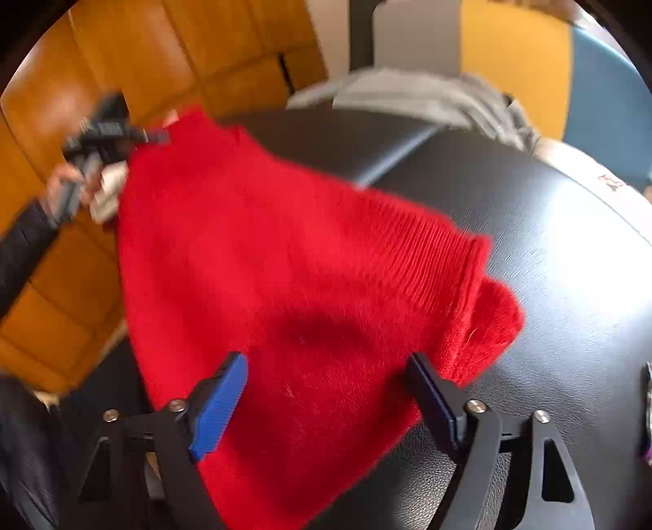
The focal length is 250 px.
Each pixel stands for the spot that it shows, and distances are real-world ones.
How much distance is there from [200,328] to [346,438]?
0.368 ft

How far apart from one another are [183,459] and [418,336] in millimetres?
126

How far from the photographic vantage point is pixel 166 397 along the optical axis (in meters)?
0.122

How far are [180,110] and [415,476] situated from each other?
1.250 metres

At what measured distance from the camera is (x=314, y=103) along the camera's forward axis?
2.204 feet

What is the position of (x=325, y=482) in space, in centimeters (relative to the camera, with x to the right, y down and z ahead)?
(0.0, 10.4, 10.2)

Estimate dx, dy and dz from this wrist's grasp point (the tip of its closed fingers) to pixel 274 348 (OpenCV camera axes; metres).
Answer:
(-0.031, 0.001, 0.014)

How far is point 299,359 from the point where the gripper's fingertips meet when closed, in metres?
0.019

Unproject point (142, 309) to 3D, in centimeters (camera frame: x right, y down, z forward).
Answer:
(-13.9, 1.8, 15.3)

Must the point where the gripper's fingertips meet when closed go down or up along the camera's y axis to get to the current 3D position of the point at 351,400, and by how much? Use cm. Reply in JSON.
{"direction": "down", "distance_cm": 2.4}

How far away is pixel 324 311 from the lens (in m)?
0.148

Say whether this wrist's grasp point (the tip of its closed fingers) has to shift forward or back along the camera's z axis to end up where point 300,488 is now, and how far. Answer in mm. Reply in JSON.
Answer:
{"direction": "back", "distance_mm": 28}

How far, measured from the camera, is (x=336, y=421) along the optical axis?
0.118 meters

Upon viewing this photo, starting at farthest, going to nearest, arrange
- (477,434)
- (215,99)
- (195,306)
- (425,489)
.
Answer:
(215,99) > (195,306) > (425,489) > (477,434)

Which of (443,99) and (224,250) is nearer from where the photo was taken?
(224,250)

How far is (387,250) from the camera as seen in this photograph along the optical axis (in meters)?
0.166

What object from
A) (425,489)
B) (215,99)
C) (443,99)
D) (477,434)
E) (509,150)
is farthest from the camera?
(215,99)

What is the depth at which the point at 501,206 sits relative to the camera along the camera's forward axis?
0.213 meters

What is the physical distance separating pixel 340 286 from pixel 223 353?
3.30 inches

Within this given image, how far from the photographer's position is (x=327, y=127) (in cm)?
40.1

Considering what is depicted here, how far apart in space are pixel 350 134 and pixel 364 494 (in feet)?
1.498

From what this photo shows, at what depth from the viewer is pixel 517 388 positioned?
125 mm

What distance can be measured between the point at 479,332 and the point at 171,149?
402mm

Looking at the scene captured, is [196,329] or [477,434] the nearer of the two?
[477,434]

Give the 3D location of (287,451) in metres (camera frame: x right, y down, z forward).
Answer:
(-0.021, 0.090, 0.114)

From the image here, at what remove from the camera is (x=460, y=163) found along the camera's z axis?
0.869ft

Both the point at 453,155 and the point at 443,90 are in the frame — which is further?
the point at 443,90
